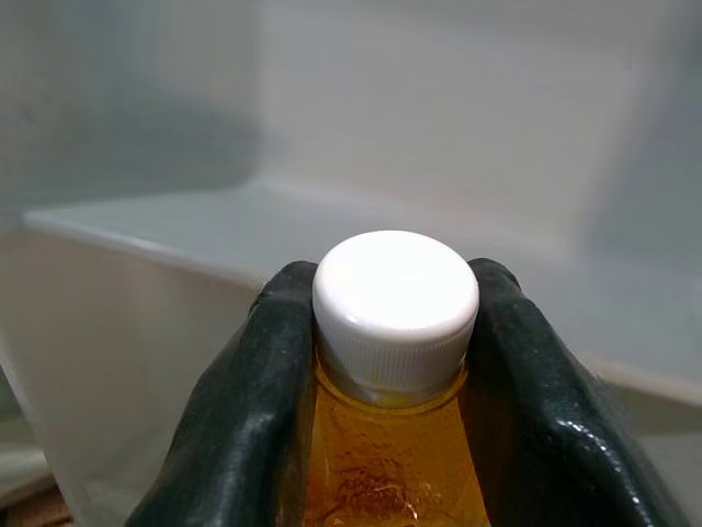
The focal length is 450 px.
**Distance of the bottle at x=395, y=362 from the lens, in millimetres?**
69

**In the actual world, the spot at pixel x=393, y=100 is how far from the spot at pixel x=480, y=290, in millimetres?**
117

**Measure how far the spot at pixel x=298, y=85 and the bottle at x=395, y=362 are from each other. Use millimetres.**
142

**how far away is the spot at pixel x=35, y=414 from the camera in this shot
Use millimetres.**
244

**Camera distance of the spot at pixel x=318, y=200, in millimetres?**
193

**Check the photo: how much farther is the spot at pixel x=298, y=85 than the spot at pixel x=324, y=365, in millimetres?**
103

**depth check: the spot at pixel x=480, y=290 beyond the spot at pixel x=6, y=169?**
no

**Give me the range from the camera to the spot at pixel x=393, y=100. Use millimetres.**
172

